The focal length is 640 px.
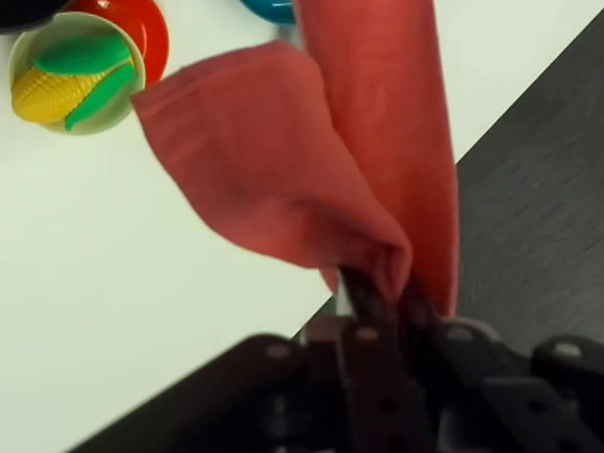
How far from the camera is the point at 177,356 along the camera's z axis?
0.653 meters

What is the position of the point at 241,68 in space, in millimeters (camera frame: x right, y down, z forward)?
(-15, -40, 161)

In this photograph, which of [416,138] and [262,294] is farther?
[262,294]

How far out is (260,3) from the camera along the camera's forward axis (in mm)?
429

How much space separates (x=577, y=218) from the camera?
136.2 centimetres

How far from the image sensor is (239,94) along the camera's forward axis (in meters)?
0.159

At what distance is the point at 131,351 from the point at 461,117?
38.2cm

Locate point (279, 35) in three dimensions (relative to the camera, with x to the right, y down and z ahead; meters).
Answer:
(-0.017, -0.139, 0.471)

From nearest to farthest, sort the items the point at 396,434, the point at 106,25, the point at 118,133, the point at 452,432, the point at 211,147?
1. the point at 396,434
2. the point at 452,432
3. the point at 211,147
4. the point at 106,25
5. the point at 118,133

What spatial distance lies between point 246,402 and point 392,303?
0.054m

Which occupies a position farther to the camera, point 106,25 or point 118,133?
point 118,133

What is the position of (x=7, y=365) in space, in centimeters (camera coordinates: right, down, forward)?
(-27.0, 12.8, 57.2)

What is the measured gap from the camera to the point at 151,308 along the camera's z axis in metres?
0.597

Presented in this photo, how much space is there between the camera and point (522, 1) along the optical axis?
540 mm

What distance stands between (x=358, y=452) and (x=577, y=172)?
1412mm

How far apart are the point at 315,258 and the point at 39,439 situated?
23.78 inches

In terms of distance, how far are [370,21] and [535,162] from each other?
1.353 m

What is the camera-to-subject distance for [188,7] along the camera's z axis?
17.05 inches

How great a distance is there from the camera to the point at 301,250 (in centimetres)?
16.0

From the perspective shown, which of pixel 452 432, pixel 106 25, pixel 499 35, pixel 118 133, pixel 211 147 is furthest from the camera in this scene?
pixel 499 35

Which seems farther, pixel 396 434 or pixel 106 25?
pixel 106 25

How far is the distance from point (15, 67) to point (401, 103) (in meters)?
0.303

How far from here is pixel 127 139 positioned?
0.479 m
